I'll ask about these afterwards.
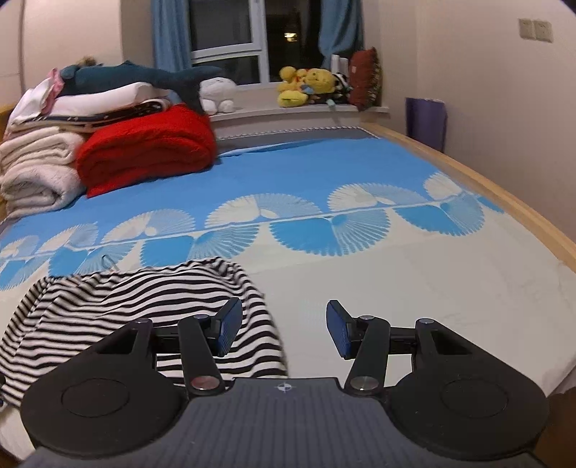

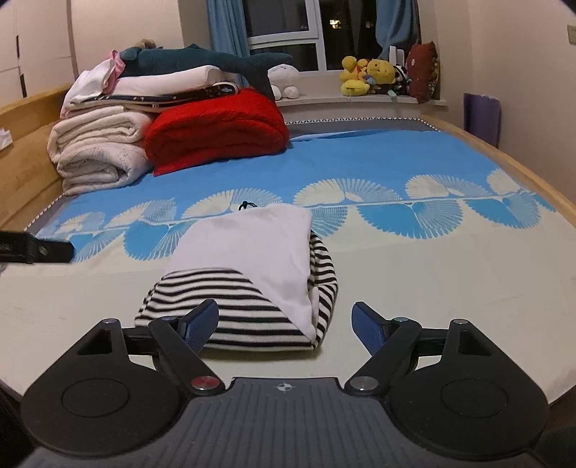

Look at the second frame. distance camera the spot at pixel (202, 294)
About 33.9 centimetres.
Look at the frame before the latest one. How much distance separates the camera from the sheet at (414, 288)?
The depth is 37.8 centimetres.
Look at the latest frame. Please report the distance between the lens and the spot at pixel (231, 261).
Roughly 38.8 centimetres from the viewpoint.
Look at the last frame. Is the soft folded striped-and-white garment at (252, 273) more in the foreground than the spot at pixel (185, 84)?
Yes
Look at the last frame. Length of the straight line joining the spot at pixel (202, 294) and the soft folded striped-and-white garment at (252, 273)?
~7.3 centimetres
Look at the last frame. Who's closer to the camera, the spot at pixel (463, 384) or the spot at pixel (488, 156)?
Should be the spot at pixel (463, 384).
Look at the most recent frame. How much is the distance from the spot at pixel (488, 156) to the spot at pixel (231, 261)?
About 98.8 centimetres apart.
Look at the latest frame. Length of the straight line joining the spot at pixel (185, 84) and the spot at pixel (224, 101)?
They're about 19.4 centimetres apart.
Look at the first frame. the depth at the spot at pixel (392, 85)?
Roughly 124.0 centimetres from the viewpoint.
